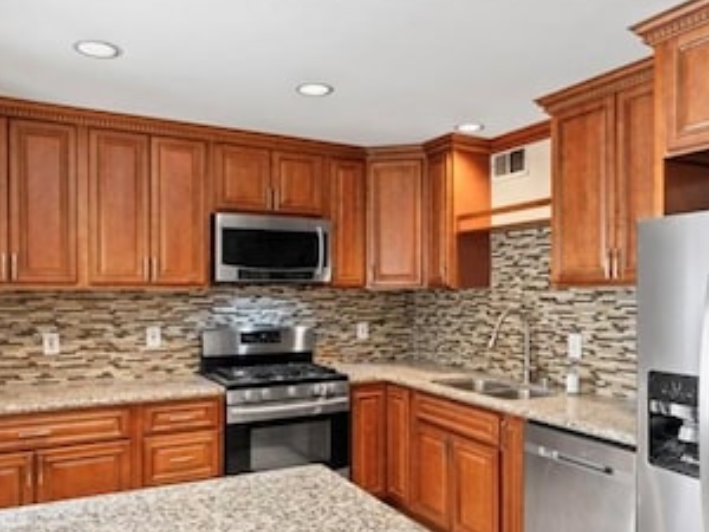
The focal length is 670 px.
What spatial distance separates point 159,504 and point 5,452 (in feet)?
6.18

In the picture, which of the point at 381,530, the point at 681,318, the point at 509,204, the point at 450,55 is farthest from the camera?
the point at 509,204

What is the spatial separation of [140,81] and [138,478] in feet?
6.16

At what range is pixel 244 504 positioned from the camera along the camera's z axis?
5.12 feet

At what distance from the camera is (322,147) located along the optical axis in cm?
423

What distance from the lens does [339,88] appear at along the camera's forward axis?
10.3ft

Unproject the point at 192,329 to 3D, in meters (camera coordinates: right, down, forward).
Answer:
(-0.97, 0.40, 4.11)

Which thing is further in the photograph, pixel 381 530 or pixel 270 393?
pixel 270 393

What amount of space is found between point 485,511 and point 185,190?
235 centimetres

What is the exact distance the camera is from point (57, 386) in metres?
3.64

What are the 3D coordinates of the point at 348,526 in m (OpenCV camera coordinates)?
(-0.01, 0.56, 1.40)

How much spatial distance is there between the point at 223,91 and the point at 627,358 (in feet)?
7.52

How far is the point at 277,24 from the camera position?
242 cm

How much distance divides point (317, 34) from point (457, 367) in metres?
2.57

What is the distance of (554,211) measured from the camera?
3.21 m

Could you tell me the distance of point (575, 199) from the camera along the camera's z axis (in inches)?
121

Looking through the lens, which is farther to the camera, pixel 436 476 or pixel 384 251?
pixel 384 251

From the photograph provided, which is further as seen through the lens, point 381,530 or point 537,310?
point 537,310

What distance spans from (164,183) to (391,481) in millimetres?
2140

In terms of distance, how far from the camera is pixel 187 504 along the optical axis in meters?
1.57

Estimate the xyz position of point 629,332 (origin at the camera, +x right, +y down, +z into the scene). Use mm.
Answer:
(1343, 325, 3157)

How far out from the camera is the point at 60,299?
3.78 metres

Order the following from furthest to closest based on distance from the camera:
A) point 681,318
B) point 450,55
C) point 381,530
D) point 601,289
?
point 601,289 → point 450,55 → point 681,318 → point 381,530
